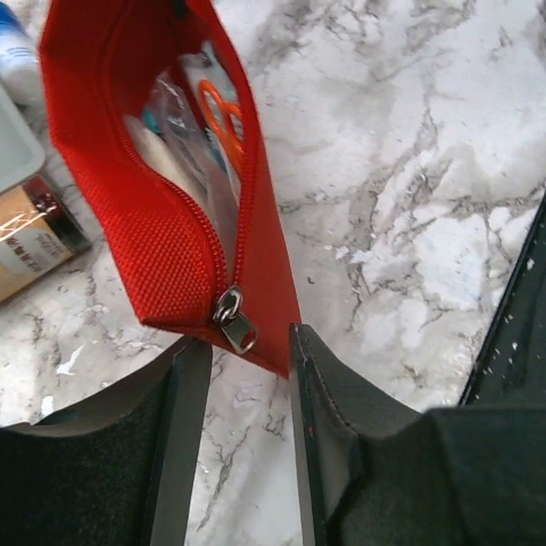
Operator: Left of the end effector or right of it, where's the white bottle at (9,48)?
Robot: My answer: left.
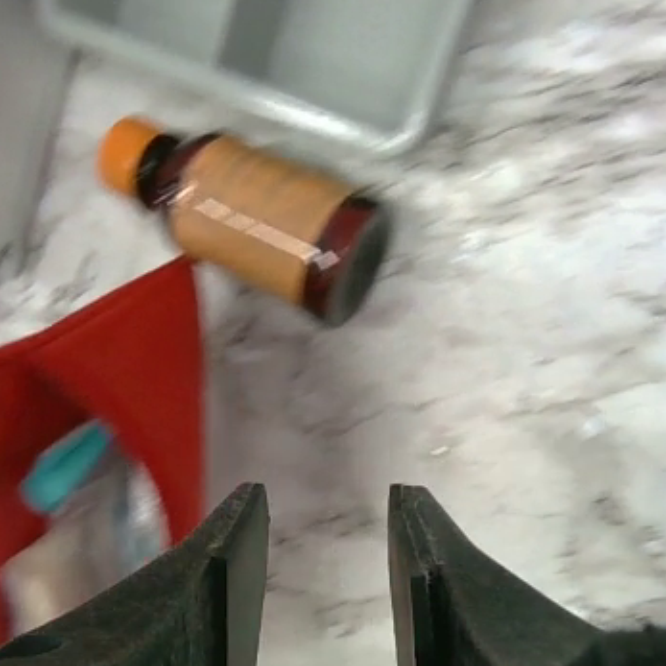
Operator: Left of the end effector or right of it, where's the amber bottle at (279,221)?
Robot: My answer: left.
